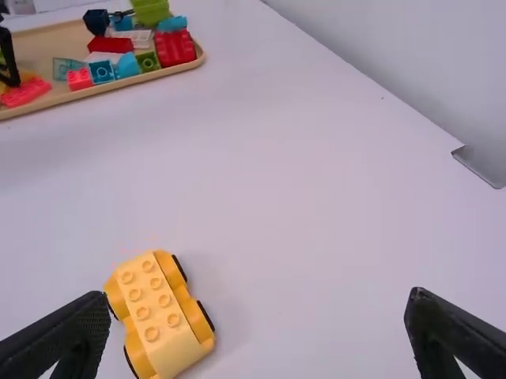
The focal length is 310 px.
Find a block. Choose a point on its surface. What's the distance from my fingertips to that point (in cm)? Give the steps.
Where the fingertips would meet: at (256, 306), depth ≈ 9.5 cm
Block: at (80, 79), depth ≈ 44.1 cm
Forward = object depth − fingertip depth = 44.1 − 9.5 = 34.6 cm
Right of the fingertips ≈ -25.0 cm
Down from the fingertips ≈ -19.9 cm
Distance = √(forward² + right² + down²) = √(34.6² + (-25.0)² + (-19.9)²) = 47.1 cm
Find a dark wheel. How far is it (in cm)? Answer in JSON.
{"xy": [208, 323], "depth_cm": 22.2}
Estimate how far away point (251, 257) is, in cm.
28.4
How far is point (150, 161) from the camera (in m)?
0.36
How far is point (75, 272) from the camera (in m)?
0.28
